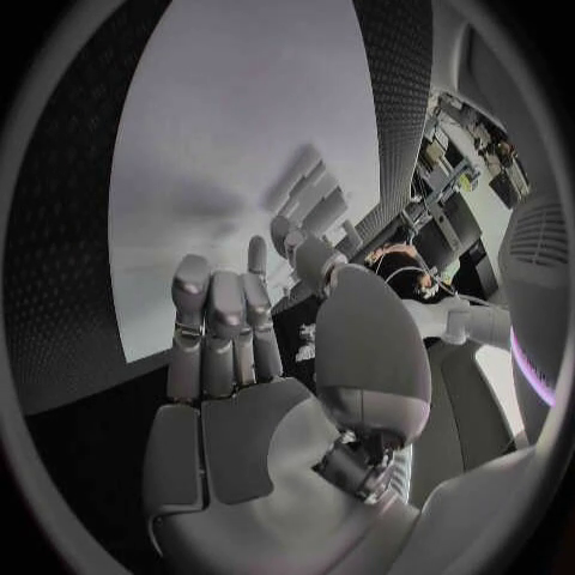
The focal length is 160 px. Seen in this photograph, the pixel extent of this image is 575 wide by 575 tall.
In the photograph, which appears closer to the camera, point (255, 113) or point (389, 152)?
point (255, 113)

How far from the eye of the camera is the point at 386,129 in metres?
0.130

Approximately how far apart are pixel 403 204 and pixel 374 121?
1.714ft

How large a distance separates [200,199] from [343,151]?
0.428 ft

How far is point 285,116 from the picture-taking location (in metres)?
0.078

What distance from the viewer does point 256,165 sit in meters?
0.098

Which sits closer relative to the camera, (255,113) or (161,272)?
(255,113)

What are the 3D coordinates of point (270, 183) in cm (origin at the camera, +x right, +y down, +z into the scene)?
(-1.1, -6.5, 11.7)

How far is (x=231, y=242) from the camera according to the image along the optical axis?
0.146 metres

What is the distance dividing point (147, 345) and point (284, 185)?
0.256m

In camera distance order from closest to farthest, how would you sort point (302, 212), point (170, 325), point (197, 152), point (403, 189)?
point (197, 152) < point (302, 212) < point (170, 325) < point (403, 189)

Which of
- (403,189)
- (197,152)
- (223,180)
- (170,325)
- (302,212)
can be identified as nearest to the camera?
(197,152)

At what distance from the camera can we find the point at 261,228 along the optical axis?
0.512 ft

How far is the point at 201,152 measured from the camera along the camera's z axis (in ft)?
0.226

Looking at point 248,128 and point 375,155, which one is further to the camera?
point 375,155

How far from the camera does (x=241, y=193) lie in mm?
109

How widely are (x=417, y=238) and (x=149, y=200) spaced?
4.834 ft

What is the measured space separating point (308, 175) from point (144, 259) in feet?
0.452

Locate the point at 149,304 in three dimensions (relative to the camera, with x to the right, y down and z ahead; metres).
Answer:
(-0.137, 0.015, 0.129)

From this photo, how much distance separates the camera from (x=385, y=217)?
47.2 centimetres

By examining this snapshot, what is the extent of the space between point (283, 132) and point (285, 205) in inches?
2.09

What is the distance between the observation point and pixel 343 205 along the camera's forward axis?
14.3 centimetres

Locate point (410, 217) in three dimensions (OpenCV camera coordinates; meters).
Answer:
(0.931, -0.407, 0.921)
